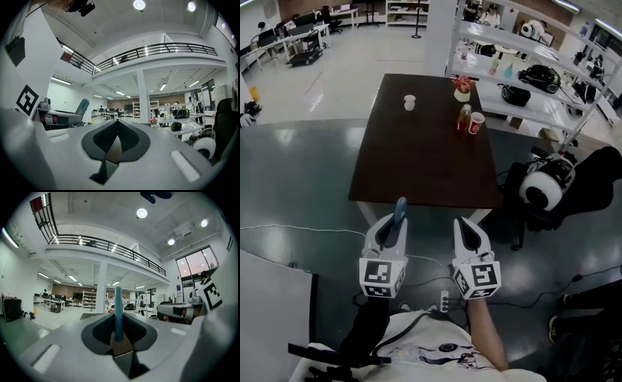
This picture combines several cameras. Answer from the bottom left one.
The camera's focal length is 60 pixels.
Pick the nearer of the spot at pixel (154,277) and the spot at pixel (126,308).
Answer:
When the spot at pixel (154,277) and the spot at pixel (126,308) are compared by distance to the camera, the closer is the spot at pixel (126,308).
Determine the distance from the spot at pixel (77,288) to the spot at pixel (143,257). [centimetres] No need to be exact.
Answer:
The actual distance between the spot at pixel (77,288) and the spot at pixel (143,257) is close to 695 centimetres.
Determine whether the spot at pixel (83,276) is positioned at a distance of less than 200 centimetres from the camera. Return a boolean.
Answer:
False
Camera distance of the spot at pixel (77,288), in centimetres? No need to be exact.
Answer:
The spot at pixel (77,288) lies at roughly 559 centimetres from the camera.
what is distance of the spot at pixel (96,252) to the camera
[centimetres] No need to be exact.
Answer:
The spot at pixel (96,252) sits 160 centimetres from the camera.
